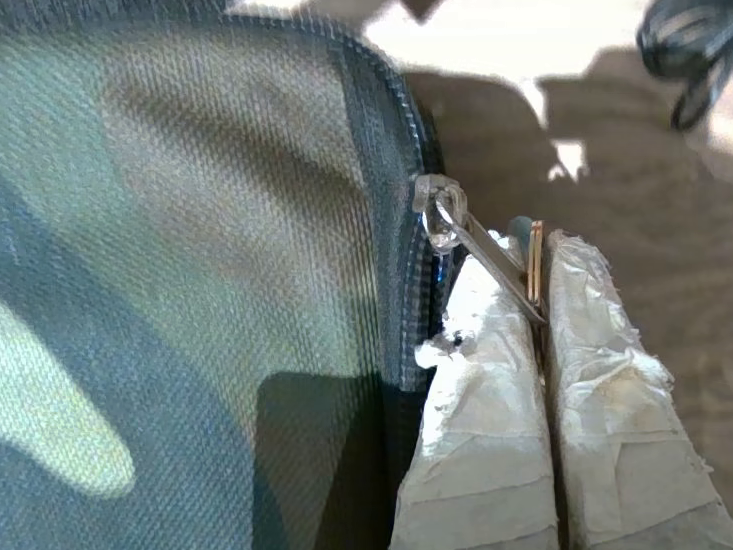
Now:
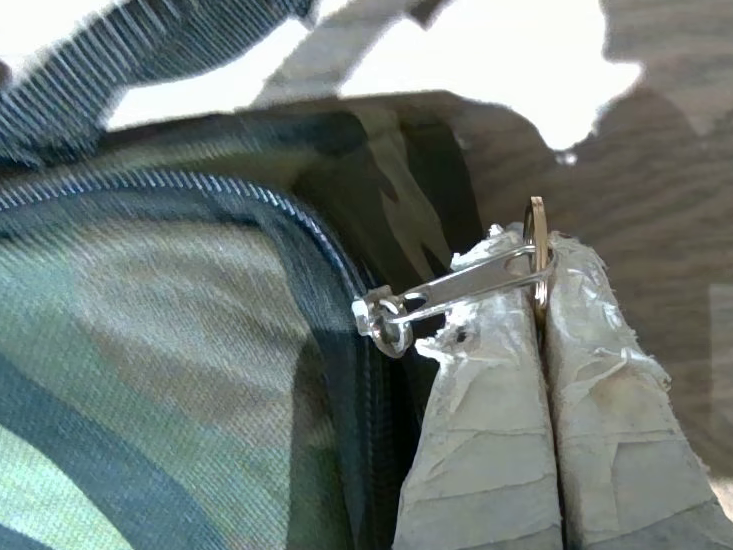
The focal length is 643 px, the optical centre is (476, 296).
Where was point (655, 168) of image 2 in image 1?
[537, 206]
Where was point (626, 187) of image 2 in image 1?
[508, 221]
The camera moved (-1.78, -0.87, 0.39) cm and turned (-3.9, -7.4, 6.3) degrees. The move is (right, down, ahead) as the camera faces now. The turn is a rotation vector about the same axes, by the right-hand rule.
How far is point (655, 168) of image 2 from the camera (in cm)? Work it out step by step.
Same point in image 1: (537, 206)
Lens distortion: small
With the camera's turn undone = (537, 206) rotated by (3.9, 7.4, -6.3) degrees = (610, 148)
Disparity in x = 610 − 655 = -45 px
Pixels from centre = 610 − 476 = 134 px
Depth = (focal length × move right − pixels from centre × move ahead) ÷ disparity = (643 × (-1.78) − 134 × 0.39) ÷ (-45) = (-1144.54 − 52.26) ÷ (-45) = -1196.8 ÷ (-45) = 26.6 cm
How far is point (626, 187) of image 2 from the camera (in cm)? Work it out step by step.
Same point in image 1: (508, 221)
Lens distortion: small
With the camera's turn undone = (508, 221) rotated by (3.9, 7.4, -6.3) degrees = (582, 167)
Disparity in x = 582 − 626 = -44 px
Pixels from centre = 582 − 476 = 106 px
Depth = (focal length × move right − pixels from centre × move ahead) ÷ disparity = (643 × (-1.78) − 106 × 0.39) ÷ (-44) = (-1144.54 − 41.34) ÷ (-44) = -1185.88 ÷ (-44) = 27.0 cm
